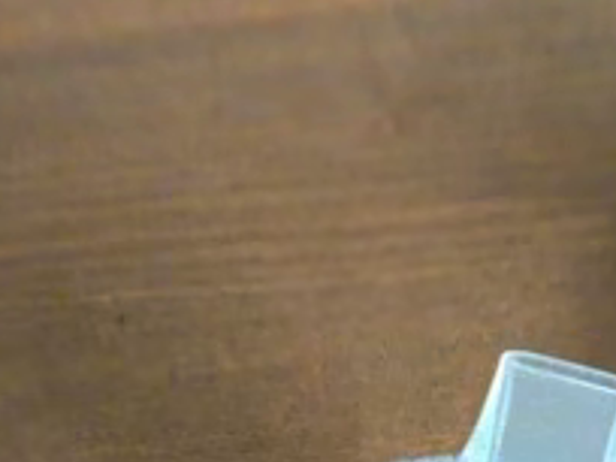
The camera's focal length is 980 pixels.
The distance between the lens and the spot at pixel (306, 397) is 30.0 cm.
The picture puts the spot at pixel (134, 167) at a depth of 34.0 cm.
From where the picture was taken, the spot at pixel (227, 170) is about 33.5 cm away.
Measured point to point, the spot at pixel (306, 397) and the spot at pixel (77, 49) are 15.1 cm apart.
